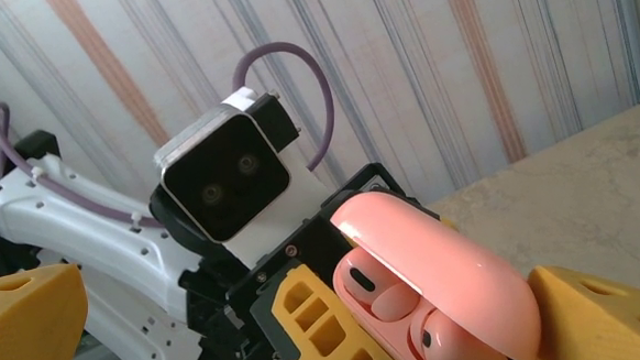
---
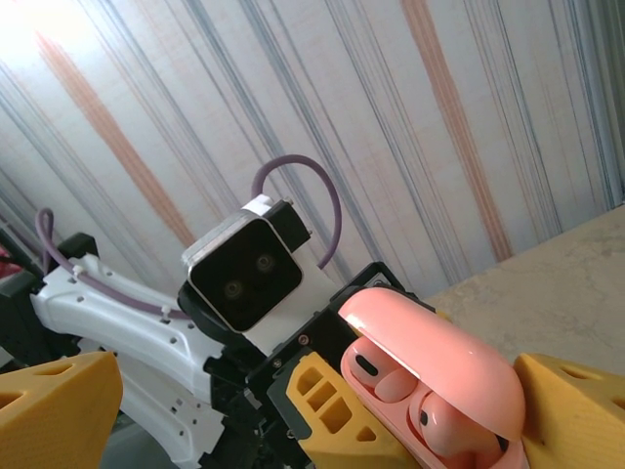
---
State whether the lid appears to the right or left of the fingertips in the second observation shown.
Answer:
Right
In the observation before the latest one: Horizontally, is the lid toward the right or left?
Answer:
Right
